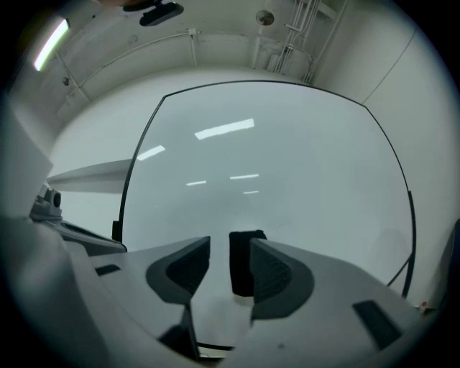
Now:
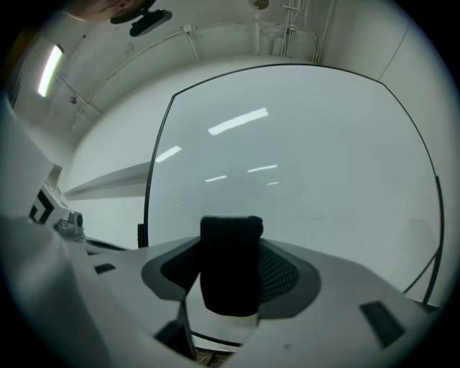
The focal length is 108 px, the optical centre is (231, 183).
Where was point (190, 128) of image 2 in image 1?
[177, 130]
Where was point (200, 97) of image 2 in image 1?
[192, 101]
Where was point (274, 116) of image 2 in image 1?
[262, 128]
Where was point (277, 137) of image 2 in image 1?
[260, 149]
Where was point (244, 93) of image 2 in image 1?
[234, 103]
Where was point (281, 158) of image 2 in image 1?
[261, 169]
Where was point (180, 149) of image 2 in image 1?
[164, 149]
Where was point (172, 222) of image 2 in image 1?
[147, 223]
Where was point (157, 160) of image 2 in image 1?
[139, 158]
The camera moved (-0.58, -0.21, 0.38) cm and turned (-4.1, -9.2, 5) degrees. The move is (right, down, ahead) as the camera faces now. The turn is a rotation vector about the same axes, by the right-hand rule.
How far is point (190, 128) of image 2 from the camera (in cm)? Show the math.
Same point in image 1: (177, 130)
Lens distortion: too large to triangulate
Estimated depth ~ 29.4 cm
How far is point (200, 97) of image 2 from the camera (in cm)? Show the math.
Same point in image 1: (192, 101)
Lens distortion: too large to triangulate
Estimated depth ~ 33.0 cm
